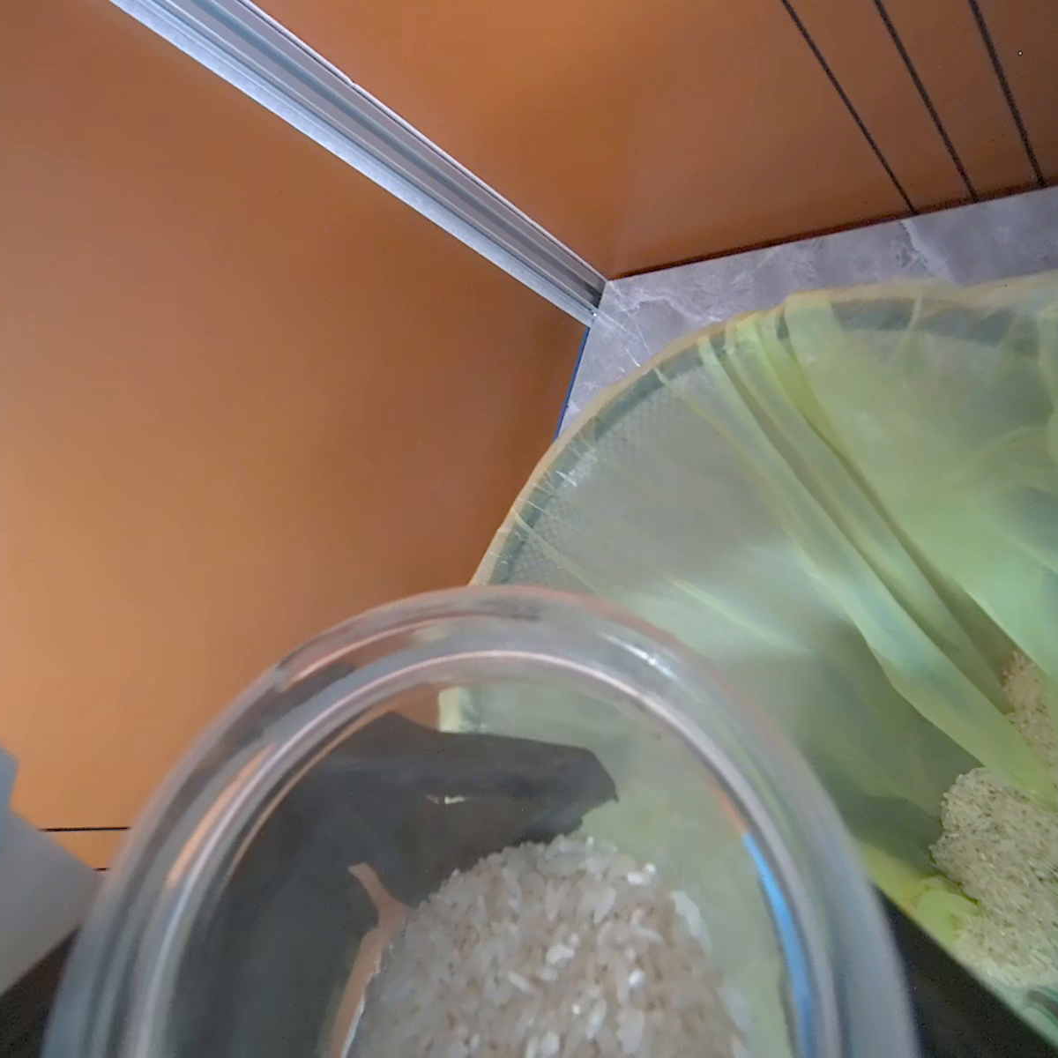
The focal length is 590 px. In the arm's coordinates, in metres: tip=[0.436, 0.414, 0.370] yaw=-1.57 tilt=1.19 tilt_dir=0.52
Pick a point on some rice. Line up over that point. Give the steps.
Rice: at (558, 960)
Where the gripper would land: (1033, 852)
Gap right in the image ≈ 0.010 m, after correcting for the viewing angle (in raw pixels, the point is left of the landing spot)
Gap up in the image ≈ -0.012 m
Image right, in the arm's axes = (cos(yaw), sin(yaw)) = (cos(-1.57), sin(-1.57)) = (0.001, -1.000)
Image up, in the arm's axes = (-sin(yaw), cos(yaw)) = (1.000, 0.001)
Move = gap right × image right + gap up × image up = 0.010 × (0.001, -1.000) + (-0.012) × (1.000, 0.001) = (-0.012, -0.010) m
Goal = tip + move = (0.436, 0.414) + (-0.012, -0.010) = (0.424, 0.404) m
Length of the move = √((-0.012)² + (-0.010)²) = 0.016 m
Lined up before the move (within 0.02 m)? 0.016 < 0.02, so yes
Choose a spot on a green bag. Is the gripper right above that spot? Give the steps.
Green bag: at (894, 482)
Where the gripper would land: (1033, 852)
Gap right in the image ≈ 0.038 m, after correcting for the viewing angle (in raw pixels, the point is left of the landing spot)
Gap up in the image ≈ 0.093 m
Image right, in the arm's axes = (cos(yaw), sin(yaw)) = (cos(-1.57), sin(-1.57)) = (0.001, -1.000)
Image up, in the arm's axes = (-sin(yaw), cos(yaw)) = (1.000, 0.001)
Move = gap right × image right + gap up × image up = 0.038 × (0.001, -1.000) + 0.093 × (1.000, 0.001) = (0.093, -0.038) m
Goal = tip + move = (0.436, 0.414) + (0.093, -0.038) = (0.529, 0.376) m
Length of the move = √(0.093² + (-0.038)²) = 0.100 m
Lined up (within 0.02 m)? 0.100 ≥ 0.02, so no
